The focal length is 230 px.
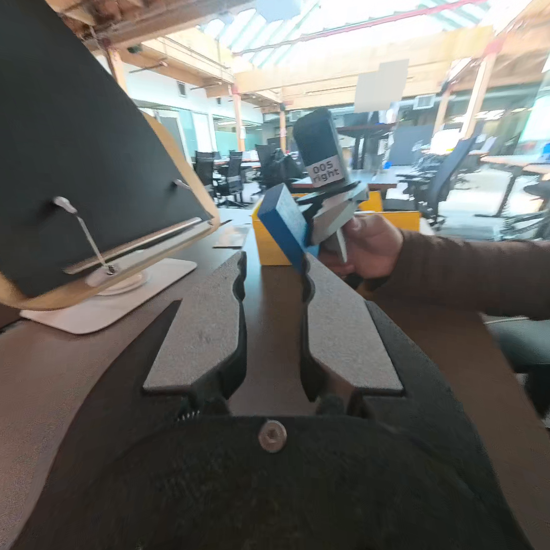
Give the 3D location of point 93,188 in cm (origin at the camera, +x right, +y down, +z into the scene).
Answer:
(-22.0, -10.5, 28.0)

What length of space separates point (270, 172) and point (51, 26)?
1966 mm

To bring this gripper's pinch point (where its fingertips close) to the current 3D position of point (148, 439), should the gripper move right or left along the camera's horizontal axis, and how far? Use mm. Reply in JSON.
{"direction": "left", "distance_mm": 27}

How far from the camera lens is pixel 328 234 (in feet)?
0.578

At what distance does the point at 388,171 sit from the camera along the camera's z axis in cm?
234.1

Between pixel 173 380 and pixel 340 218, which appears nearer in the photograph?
pixel 173 380

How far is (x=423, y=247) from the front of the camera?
286 millimetres

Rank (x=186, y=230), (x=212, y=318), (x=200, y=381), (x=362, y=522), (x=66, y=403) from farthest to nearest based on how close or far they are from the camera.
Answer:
(x=186, y=230), (x=66, y=403), (x=212, y=318), (x=200, y=381), (x=362, y=522)

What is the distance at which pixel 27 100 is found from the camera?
0.261m

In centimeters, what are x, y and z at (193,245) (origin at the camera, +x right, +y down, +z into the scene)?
(-20.3, -7.3, 57.4)

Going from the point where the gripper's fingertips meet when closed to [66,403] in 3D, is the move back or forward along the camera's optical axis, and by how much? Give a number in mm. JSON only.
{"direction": "forward", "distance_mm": 60}

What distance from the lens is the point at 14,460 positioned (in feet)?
0.568

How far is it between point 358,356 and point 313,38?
7152mm

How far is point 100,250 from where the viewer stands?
260mm

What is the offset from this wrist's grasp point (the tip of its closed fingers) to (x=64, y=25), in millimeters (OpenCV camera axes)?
(-325, -371, 204)

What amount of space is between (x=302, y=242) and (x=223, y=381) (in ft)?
0.366

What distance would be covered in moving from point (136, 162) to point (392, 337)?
41.2 cm

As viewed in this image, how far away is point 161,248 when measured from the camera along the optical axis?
0.306 m

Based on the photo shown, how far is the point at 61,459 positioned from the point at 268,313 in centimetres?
27.2

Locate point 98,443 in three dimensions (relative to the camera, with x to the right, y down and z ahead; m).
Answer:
(-0.040, 0.038, 0.052)

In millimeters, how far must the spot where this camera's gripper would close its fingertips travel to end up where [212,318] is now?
78

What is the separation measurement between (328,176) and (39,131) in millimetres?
333

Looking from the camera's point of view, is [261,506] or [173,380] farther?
[173,380]

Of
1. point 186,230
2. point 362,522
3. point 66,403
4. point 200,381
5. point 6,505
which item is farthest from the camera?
point 186,230

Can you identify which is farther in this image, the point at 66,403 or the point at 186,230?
the point at 186,230

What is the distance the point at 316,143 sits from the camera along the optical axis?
26.1 centimetres

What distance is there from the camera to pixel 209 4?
140.53 inches
